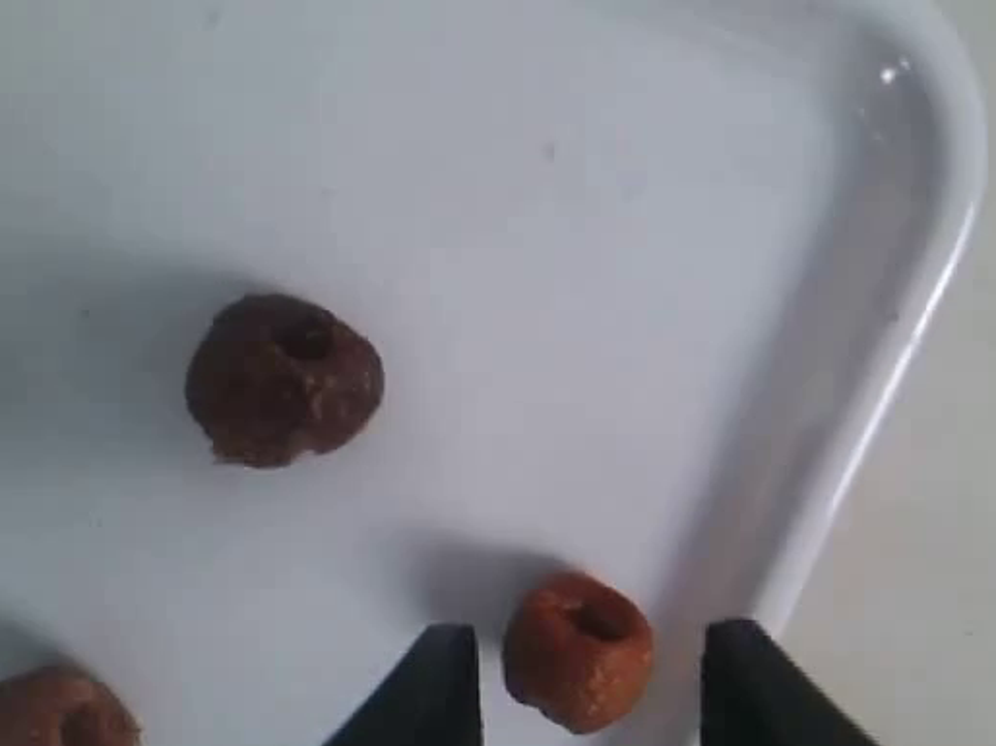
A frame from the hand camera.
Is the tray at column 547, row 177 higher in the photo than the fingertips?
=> yes
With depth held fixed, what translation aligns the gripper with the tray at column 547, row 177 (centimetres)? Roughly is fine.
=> left by 1 / up by 6
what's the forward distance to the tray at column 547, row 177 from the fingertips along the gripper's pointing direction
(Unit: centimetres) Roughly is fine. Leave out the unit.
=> 6
